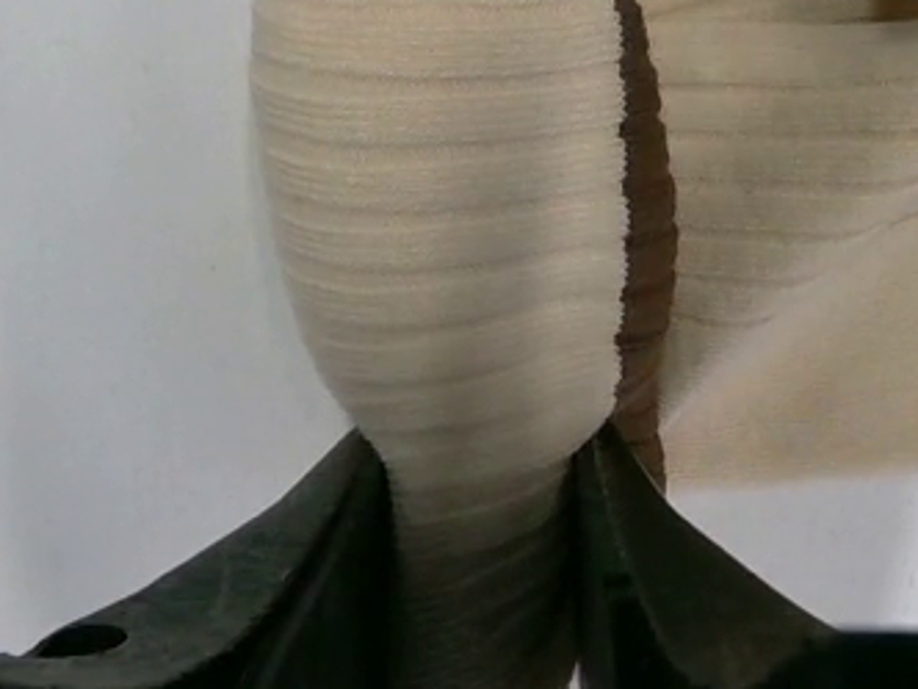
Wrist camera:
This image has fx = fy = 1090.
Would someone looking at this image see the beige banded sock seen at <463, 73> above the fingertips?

Yes.

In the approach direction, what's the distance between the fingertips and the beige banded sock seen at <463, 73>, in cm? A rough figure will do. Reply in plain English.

Estimated 1 centimetre.

